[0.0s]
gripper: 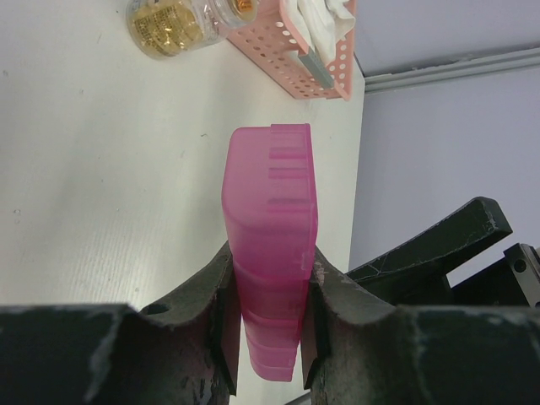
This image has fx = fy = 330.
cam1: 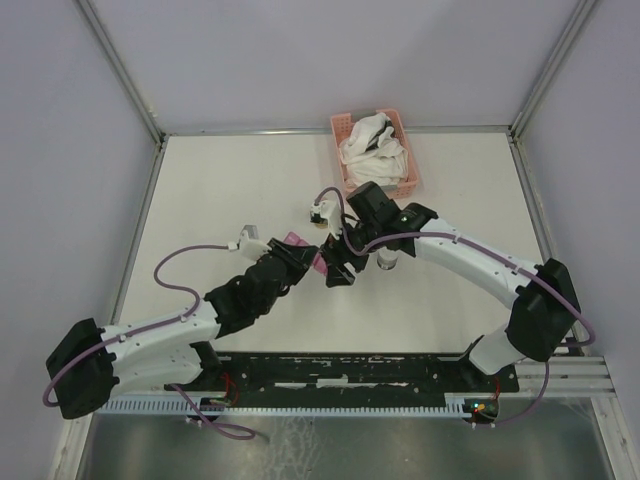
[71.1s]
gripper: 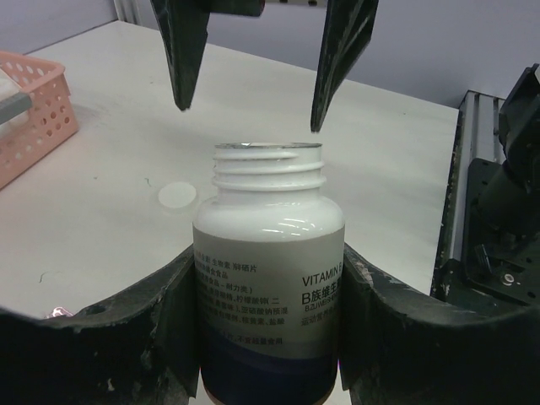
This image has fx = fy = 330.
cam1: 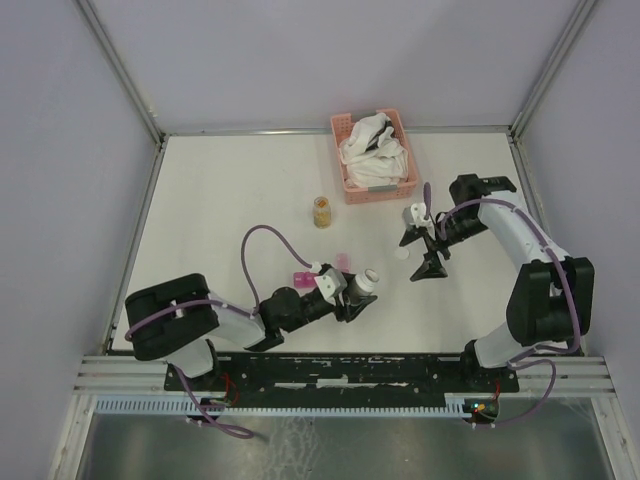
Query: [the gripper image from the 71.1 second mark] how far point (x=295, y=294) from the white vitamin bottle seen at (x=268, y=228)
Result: ~0.8 inches
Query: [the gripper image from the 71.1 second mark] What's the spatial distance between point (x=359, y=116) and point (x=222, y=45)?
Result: ~14.7 inches
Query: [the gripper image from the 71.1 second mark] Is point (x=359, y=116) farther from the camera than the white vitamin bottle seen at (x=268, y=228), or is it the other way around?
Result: point (x=359, y=116)
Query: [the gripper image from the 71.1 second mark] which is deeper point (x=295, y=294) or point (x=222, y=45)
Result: point (x=222, y=45)
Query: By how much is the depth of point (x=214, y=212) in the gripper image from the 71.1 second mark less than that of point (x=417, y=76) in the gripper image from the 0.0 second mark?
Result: 28.3 inches
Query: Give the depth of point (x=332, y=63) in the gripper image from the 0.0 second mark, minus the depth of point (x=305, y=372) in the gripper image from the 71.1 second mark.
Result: 15.1 inches
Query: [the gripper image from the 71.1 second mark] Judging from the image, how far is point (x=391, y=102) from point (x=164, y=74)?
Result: ~14.5 inches
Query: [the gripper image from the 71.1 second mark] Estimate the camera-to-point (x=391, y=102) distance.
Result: ~20.4 inches
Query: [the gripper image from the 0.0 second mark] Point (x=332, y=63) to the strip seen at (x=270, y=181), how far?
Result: ~17.7 inches
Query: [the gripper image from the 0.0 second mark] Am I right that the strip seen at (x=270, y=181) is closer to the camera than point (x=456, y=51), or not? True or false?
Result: true
